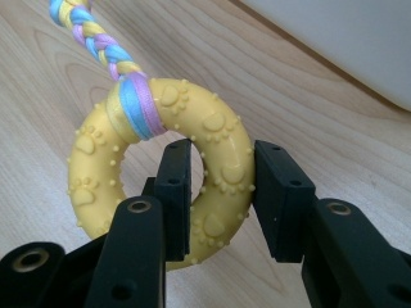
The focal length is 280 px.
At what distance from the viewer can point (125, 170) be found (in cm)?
17.2

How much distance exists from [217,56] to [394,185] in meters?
0.136

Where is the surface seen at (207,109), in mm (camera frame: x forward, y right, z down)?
(93, 1, -15)

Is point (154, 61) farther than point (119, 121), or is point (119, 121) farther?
point (154, 61)

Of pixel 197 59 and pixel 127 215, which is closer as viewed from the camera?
pixel 127 215

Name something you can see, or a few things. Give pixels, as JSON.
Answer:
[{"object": "yellow ring toy", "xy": [121, 178]}]

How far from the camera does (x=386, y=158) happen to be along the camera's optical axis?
0.166 metres

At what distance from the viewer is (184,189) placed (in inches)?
3.01

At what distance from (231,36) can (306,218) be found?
0.160m

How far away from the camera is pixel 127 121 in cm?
9.3

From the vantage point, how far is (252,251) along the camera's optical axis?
0.154 metres

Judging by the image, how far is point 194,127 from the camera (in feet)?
0.307

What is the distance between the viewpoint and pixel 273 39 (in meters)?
0.196

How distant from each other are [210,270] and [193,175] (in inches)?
2.16

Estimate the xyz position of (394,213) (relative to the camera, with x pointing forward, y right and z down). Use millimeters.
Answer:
(156, 105, 33)

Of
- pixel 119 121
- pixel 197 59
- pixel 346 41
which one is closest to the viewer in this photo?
pixel 119 121

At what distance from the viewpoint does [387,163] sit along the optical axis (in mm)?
165
